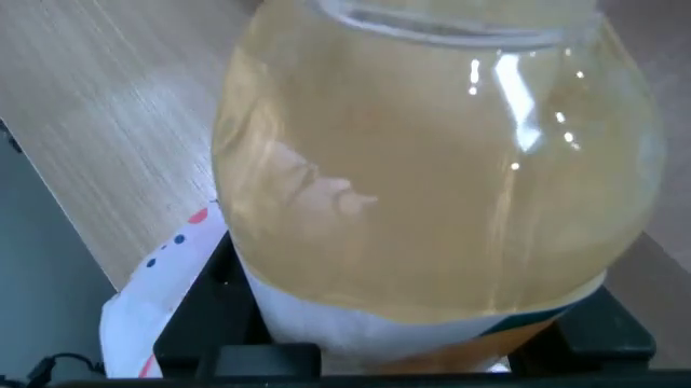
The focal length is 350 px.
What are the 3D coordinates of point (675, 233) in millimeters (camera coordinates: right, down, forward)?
(385, 47, 403)

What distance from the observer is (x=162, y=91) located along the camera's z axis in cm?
36.1

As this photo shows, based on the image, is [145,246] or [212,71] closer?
[145,246]

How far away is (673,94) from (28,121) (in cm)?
61.3

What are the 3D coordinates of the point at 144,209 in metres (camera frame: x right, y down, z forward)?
(-0.178, 0.015, 0.310)

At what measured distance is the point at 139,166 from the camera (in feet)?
1.064

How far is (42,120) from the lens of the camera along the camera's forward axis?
1.059 ft

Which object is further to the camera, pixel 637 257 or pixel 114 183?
pixel 637 257

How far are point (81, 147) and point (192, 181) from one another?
10.5 centimetres

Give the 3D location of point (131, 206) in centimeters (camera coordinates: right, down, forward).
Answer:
(-18.9, 1.2, 30.8)

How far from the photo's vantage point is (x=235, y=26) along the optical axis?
0.417 meters

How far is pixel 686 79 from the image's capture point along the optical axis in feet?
1.097

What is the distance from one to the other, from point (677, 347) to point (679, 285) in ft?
0.255

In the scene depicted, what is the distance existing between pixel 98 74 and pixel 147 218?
168 millimetres

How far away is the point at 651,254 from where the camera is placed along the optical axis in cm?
41.4

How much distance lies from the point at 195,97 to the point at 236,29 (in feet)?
0.360

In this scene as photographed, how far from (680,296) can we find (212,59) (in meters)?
0.595

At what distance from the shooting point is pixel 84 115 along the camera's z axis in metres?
0.333

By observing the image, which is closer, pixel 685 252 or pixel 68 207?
pixel 68 207

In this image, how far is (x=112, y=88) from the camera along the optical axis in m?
0.350

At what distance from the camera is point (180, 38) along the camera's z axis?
394mm
